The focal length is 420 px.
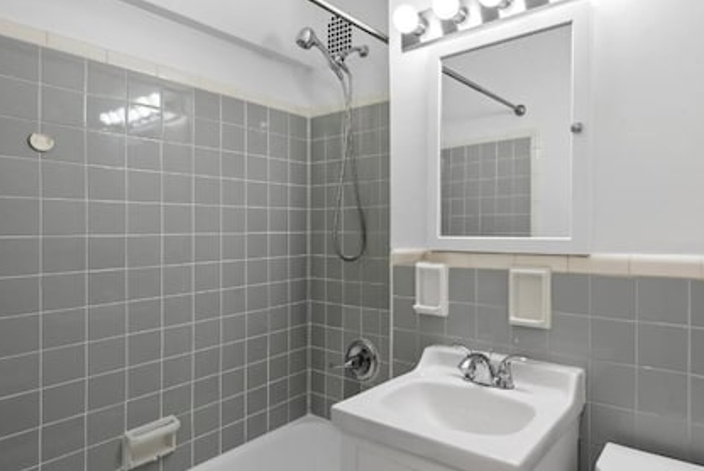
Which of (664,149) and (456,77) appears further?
(456,77)

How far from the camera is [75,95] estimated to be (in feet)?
5.06

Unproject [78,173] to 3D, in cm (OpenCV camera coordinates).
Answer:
(-87, -21, 156)

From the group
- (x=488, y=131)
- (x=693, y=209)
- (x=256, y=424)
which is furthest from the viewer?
(x=256, y=424)

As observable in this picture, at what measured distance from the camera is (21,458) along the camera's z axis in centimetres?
150

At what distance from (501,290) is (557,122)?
55cm

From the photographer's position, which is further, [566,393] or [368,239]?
[368,239]

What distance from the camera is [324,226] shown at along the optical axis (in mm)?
2166

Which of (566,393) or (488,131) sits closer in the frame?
(566,393)

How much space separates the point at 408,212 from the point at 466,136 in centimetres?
36

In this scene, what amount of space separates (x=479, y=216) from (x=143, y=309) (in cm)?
128

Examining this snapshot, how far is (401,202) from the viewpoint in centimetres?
160

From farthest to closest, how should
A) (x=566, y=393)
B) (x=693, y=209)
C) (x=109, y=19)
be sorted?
(x=109, y=19), (x=566, y=393), (x=693, y=209)

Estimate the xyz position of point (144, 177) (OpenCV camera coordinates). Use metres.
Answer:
(-0.73, -0.22, 1.70)

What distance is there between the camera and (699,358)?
0.92 m

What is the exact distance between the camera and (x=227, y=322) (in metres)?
1.95

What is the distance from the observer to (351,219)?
2.04 metres

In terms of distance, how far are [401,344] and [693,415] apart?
93 cm

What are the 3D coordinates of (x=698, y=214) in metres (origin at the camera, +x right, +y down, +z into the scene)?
(0.87, -0.05, 0.92)

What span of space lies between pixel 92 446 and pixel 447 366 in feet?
4.03

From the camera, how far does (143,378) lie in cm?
173

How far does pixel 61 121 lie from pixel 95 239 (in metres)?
0.39

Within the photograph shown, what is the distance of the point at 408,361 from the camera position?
5.13 ft
